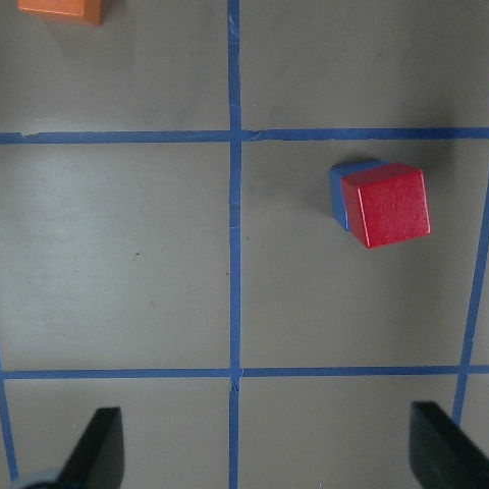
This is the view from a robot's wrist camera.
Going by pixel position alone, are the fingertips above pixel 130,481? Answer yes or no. yes
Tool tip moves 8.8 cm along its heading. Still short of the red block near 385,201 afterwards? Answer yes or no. yes
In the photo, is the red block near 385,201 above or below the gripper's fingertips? above
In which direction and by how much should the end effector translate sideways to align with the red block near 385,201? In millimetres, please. right by 101 mm
